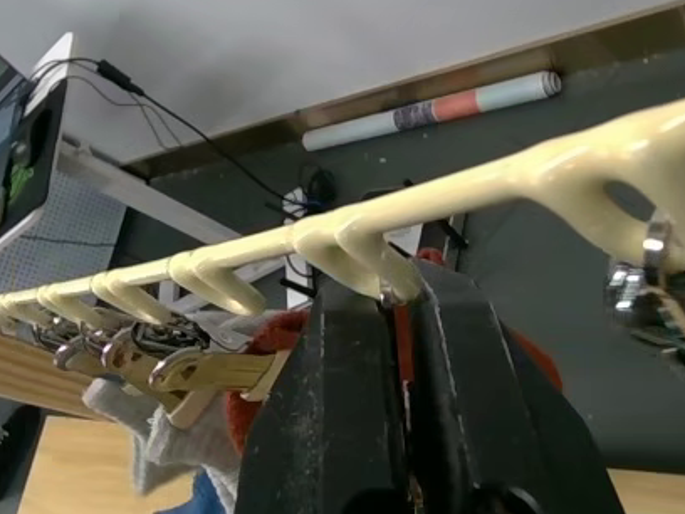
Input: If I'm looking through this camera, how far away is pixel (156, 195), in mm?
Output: 1208
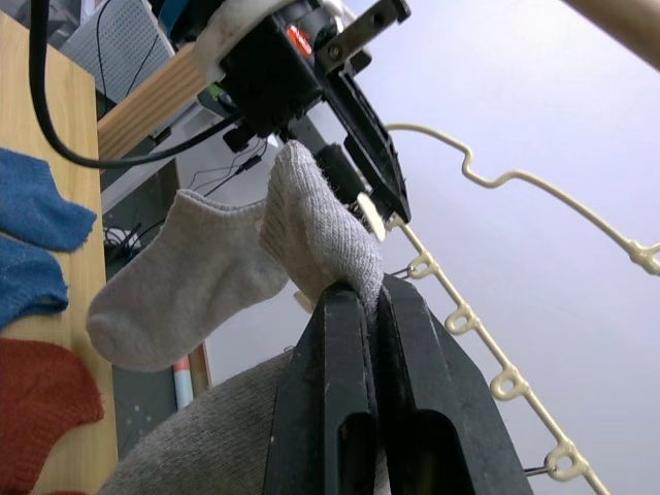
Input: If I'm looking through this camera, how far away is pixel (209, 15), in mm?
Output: 155
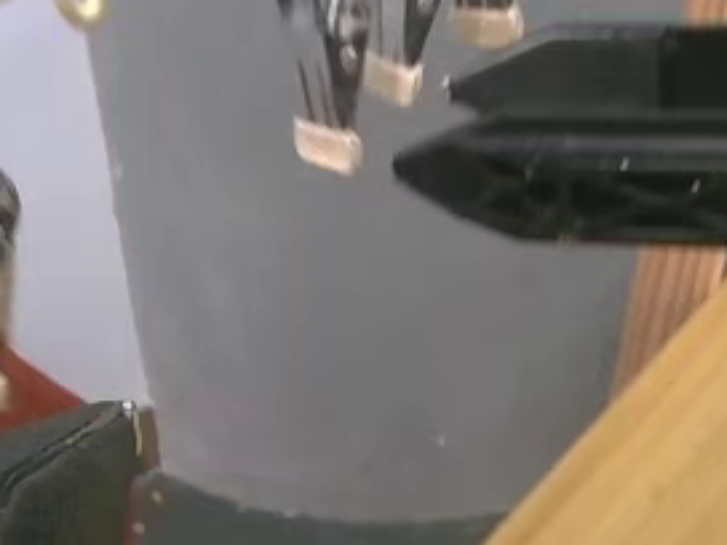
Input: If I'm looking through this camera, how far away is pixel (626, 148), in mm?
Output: 184
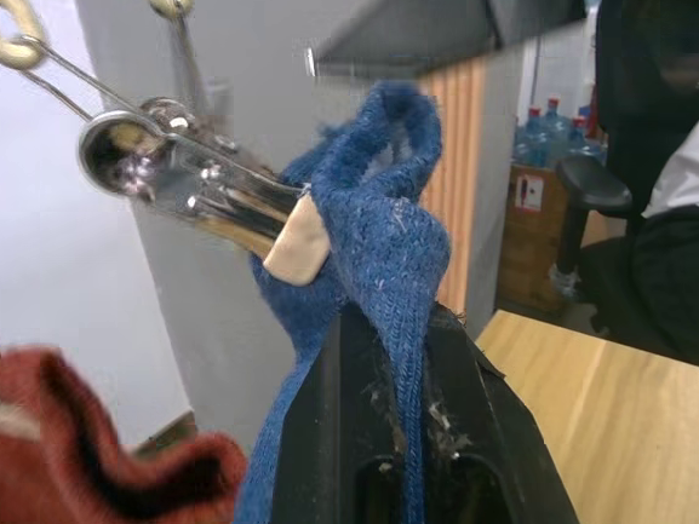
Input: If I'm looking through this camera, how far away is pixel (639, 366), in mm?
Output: 384
